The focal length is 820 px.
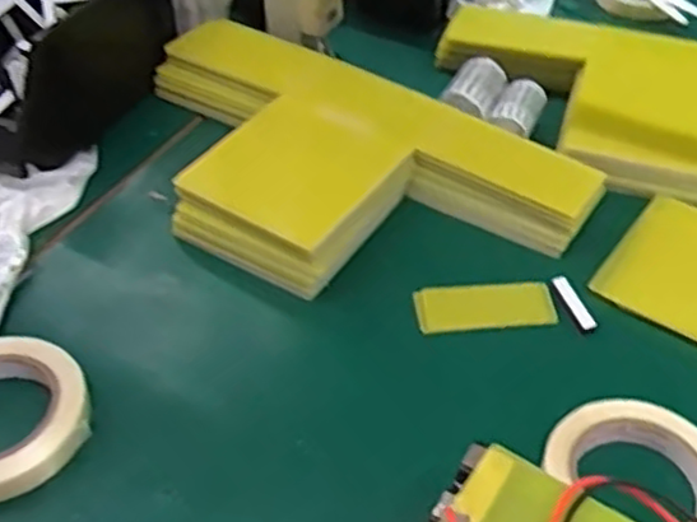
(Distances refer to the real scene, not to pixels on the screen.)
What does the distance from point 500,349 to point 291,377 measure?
15.2 cm

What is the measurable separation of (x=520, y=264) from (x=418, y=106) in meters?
0.184

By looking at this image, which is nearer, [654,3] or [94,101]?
[94,101]

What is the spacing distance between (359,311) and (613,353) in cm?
18.7

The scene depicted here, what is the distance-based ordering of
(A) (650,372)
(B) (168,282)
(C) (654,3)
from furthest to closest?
(C) (654,3) > (B) (168,282) > (A) (650,372)

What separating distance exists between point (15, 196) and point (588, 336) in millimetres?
456

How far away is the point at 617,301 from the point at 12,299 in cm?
44.1

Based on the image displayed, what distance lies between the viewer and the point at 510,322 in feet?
1.994

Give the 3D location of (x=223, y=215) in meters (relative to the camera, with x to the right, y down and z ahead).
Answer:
(-0.094, -0.034, 0.624)

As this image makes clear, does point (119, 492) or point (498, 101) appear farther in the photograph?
point (498, 101)

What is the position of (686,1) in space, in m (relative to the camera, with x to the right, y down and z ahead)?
(0.380, -0.292, 0.906)

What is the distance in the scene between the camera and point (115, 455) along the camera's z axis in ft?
1.711

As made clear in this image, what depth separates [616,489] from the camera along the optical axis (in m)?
0.428

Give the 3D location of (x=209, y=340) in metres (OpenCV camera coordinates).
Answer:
(-0.100, 0.058, 0.600)

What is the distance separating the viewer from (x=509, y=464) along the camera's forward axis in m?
0.435

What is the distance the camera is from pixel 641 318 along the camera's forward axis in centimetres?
60.1

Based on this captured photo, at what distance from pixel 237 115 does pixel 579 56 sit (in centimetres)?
33.9

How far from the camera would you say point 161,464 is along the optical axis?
0.521 meters

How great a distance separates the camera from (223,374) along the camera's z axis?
581mm

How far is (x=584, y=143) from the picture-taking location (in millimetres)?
718

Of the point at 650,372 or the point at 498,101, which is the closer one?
the point at 650,372

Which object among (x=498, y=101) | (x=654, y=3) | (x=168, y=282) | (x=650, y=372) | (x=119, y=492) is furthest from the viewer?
(x=654, y=3)

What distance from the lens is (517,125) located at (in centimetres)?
73.4
